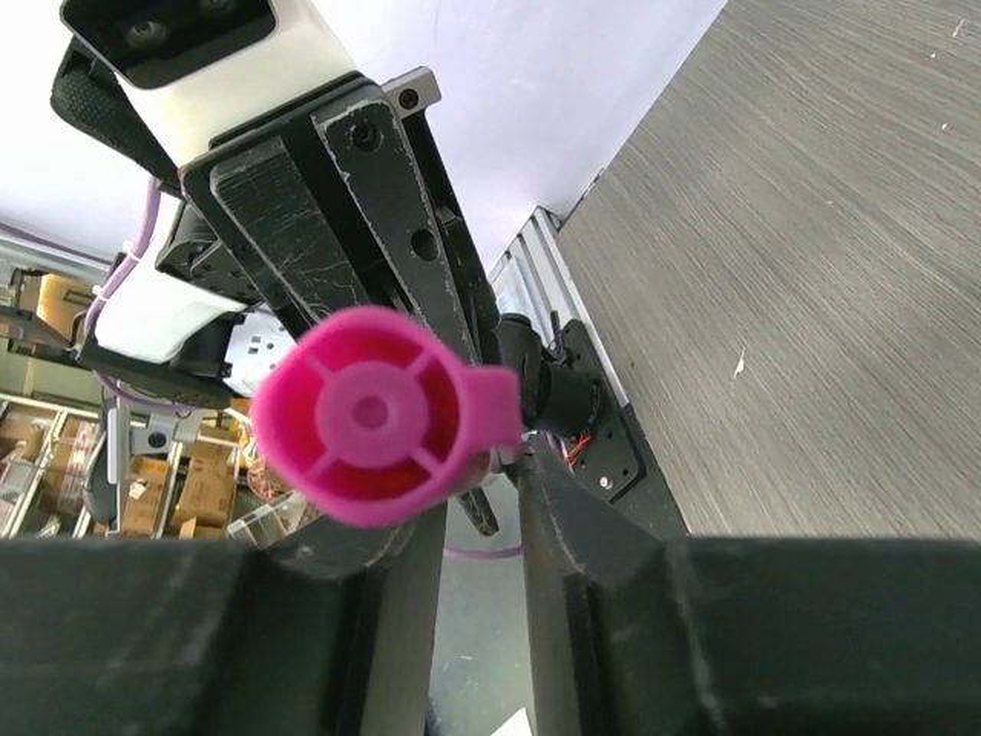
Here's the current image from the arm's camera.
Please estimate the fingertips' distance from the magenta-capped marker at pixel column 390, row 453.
roughly 9.5 cm
